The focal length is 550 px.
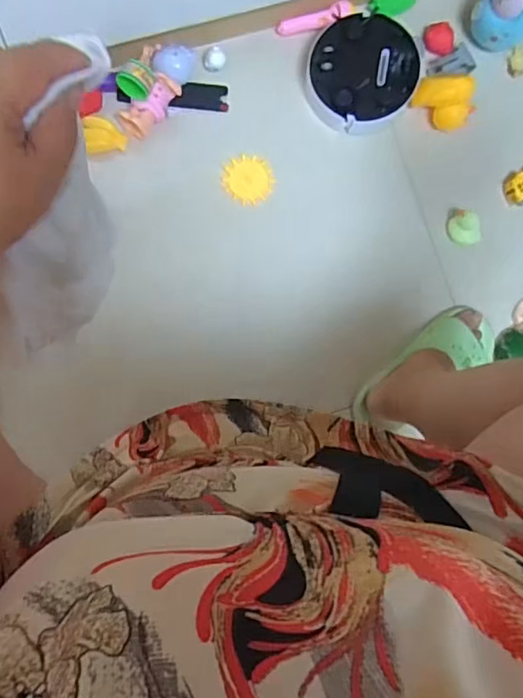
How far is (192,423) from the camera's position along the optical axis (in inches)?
26.58

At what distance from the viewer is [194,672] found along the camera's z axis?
21.2 centimetres

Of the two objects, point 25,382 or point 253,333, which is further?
point 253,333

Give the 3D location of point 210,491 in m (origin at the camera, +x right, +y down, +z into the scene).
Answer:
(-0.036, 0.094, 0.361)

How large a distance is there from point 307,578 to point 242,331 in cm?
62.2

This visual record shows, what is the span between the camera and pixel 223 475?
38.0cm

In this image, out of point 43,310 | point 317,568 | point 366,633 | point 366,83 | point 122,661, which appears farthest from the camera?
point 366,83

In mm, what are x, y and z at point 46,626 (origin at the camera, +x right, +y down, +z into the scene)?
(-93, 120, 226)

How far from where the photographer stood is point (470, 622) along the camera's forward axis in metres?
0.251

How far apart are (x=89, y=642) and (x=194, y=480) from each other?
170 millimetres

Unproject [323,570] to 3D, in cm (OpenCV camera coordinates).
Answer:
(2.8, 10.6, 26.8)

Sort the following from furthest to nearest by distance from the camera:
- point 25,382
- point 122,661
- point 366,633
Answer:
1. point 25,382
2. point 366,633
3. point 122,661

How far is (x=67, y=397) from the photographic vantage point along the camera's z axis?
78.4cm

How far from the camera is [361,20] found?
2.734 feet

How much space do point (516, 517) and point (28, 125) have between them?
0.399 metres

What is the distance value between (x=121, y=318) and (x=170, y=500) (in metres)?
0.514

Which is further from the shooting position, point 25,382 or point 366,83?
point 366,83

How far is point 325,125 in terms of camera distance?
0.854 metres

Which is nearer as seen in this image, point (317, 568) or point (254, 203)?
point (317, 568)

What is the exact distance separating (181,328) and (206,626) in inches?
25.63

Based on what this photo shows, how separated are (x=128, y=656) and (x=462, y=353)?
27.42 inches

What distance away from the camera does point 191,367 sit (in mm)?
860

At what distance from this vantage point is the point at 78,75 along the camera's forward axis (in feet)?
0.860
